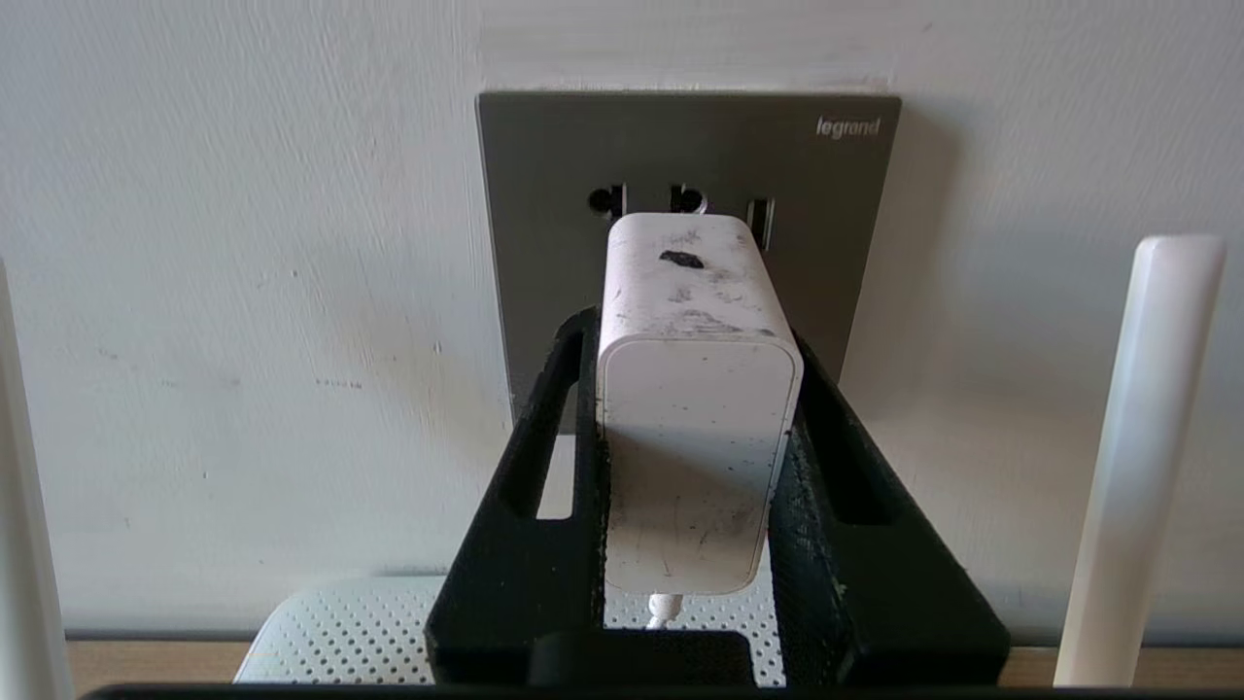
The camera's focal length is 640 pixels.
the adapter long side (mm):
74
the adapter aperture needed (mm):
30
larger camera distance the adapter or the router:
router
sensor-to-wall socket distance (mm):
157
